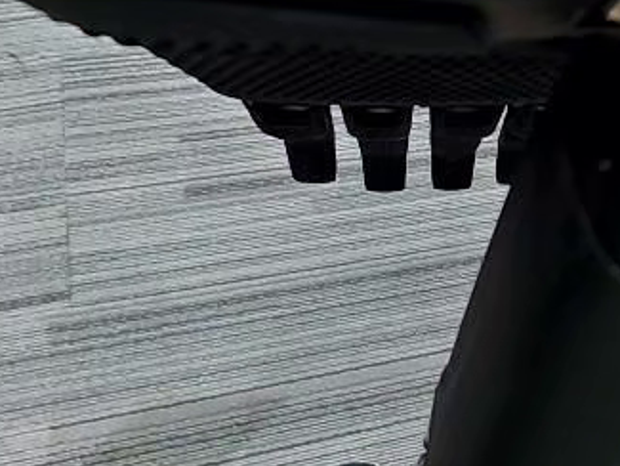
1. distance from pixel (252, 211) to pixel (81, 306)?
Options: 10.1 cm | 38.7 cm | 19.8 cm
19.8 cm
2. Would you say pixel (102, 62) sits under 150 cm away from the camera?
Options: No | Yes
Yes
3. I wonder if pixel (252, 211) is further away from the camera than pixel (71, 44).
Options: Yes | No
No
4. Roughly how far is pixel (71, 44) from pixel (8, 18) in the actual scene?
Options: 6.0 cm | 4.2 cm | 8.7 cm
8.7 cm
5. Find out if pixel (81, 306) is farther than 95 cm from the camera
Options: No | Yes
No
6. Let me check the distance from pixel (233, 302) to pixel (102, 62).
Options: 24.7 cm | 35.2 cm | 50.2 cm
35.2 cm
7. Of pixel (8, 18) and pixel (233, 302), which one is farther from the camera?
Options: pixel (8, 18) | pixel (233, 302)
pixel (8, 18)
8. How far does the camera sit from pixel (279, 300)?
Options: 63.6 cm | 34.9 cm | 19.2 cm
63.6 cm
